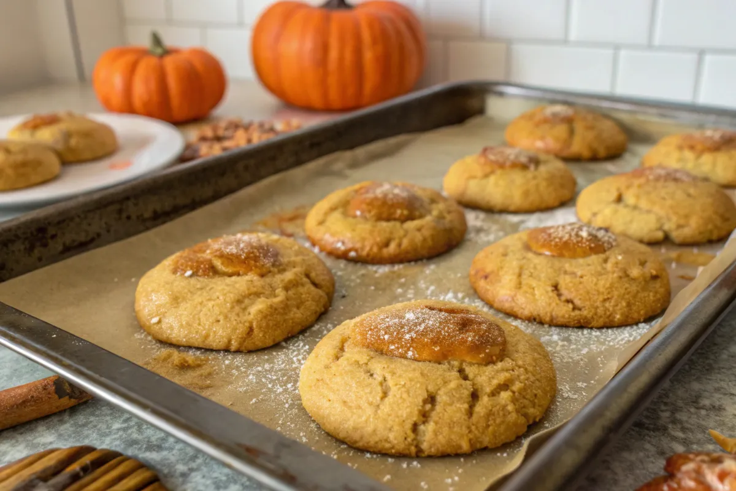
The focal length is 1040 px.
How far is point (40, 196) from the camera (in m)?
0.50
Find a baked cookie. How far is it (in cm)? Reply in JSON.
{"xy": [427, 380], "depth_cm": 37.8}
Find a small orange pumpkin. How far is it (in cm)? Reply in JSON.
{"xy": [159, 81], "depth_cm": 63.2}
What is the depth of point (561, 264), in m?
0.44
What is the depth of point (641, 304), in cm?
43.0
